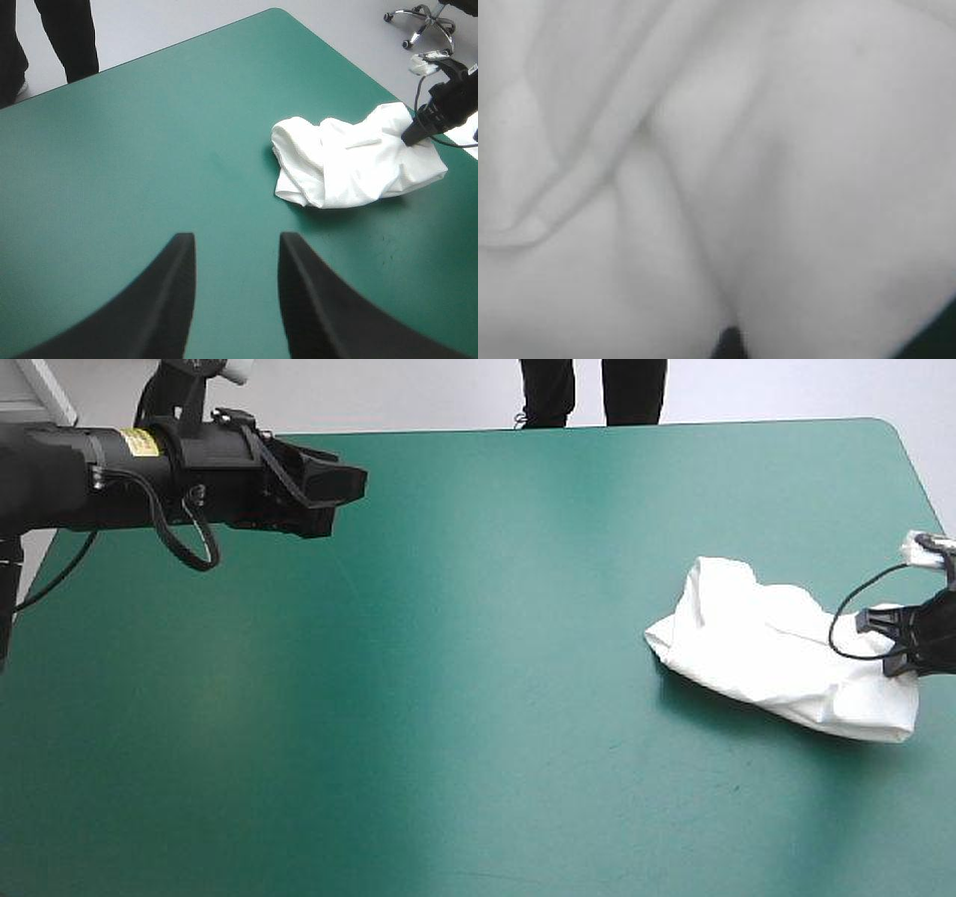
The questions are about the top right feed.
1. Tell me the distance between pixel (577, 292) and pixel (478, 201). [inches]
approx. 1.1 inches
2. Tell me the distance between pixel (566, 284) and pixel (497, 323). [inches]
approx. 0.7 inches
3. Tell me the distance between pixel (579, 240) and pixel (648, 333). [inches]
approx. 1.0 inches
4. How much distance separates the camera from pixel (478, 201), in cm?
approx. 16.0 centimetres
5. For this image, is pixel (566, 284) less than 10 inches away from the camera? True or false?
true
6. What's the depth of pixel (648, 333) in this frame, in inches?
approx. 6.0 inches
